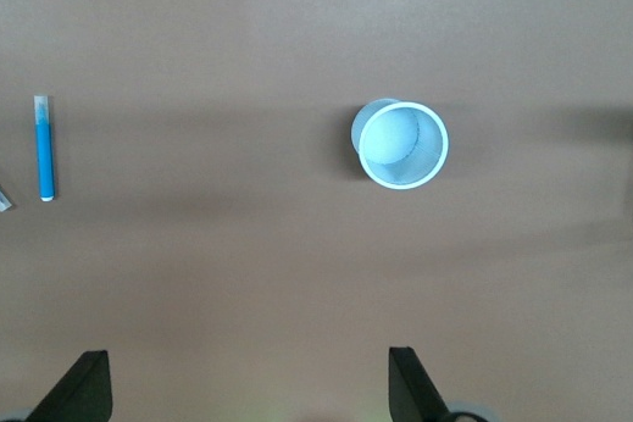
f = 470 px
the depth at the blue cup? Answer: 56.6 centimetres
Please state the horizontal and vertical adjustment that aligns the gripper's axis with the blue cup. Answer: Right 15.5 centimetres, then up 7.0 centimetres
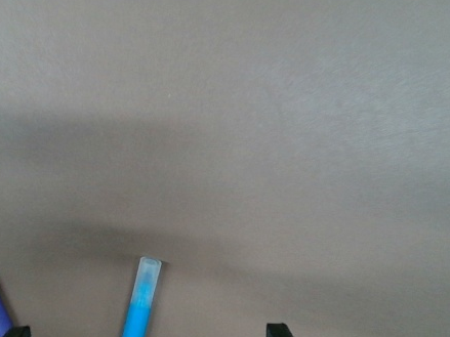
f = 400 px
the depth at the blue marker at (149, 266)? Answer: 28.5 centimetres
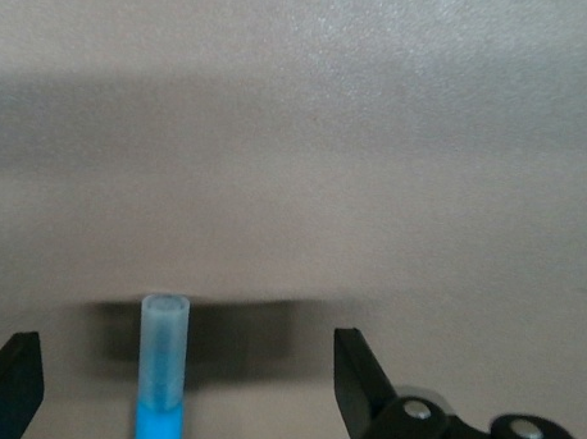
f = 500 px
the depth at the blue marker at (164, 312)? Answer: 15.9 centimetres
